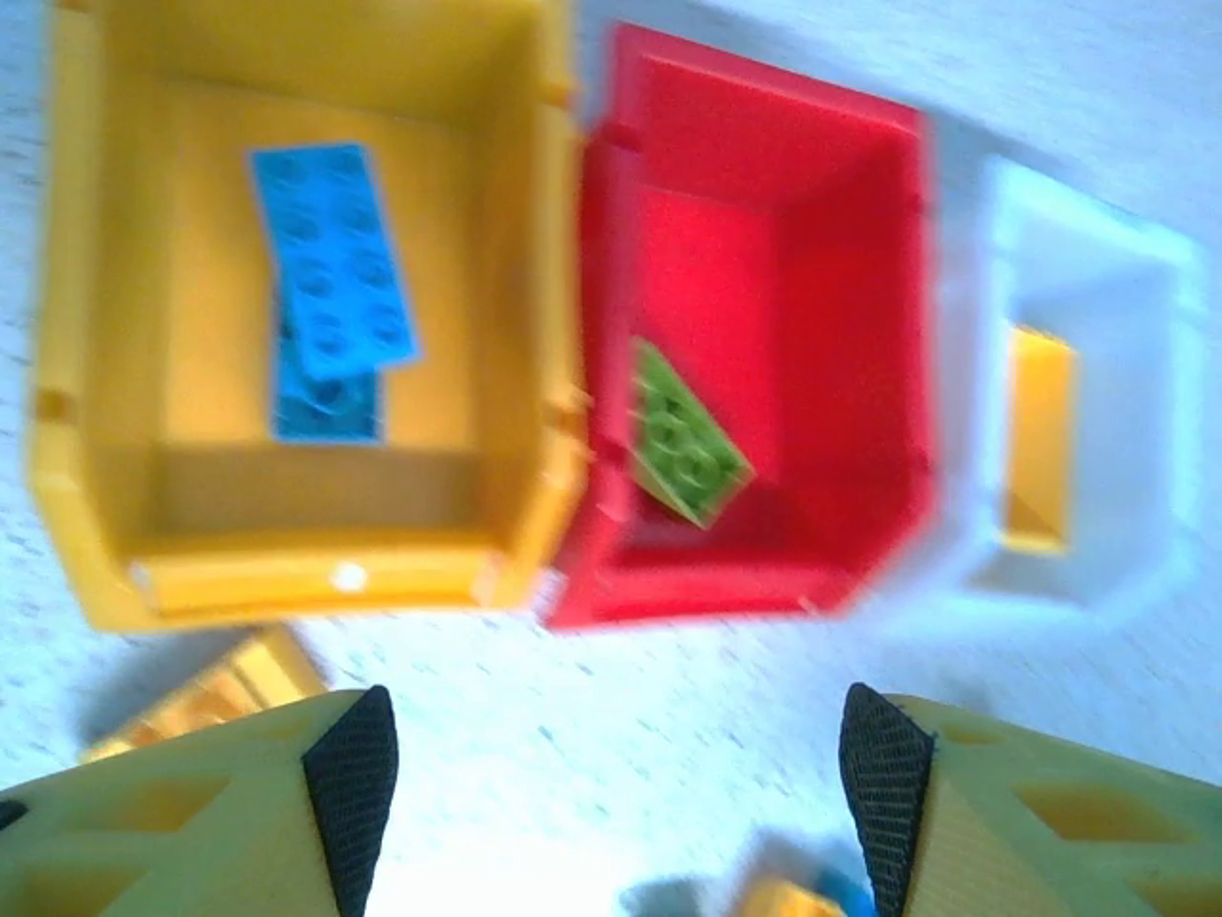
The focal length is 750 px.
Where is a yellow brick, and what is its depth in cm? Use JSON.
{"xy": [1041, 440], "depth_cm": 34.4}
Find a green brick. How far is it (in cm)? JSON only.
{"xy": [684, 430], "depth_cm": 27.0}
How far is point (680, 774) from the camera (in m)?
0.290
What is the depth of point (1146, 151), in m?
0.426
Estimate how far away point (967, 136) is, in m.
0.370
